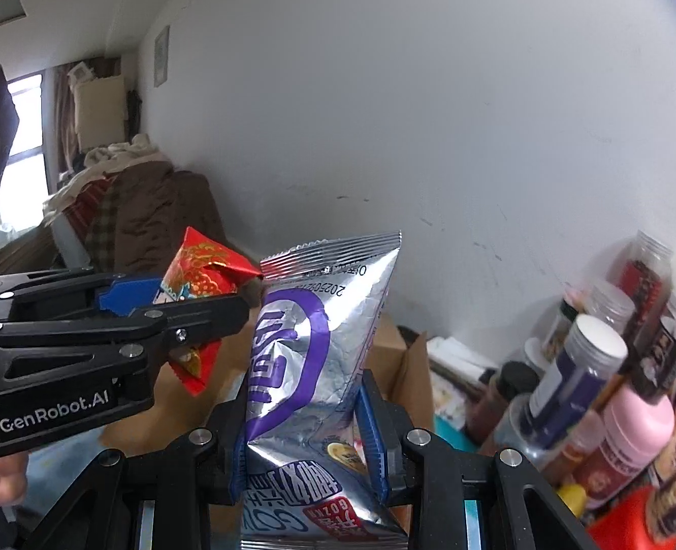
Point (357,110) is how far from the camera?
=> 53.5cm.
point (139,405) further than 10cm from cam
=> Nope.
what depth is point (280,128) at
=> 72.3cm.
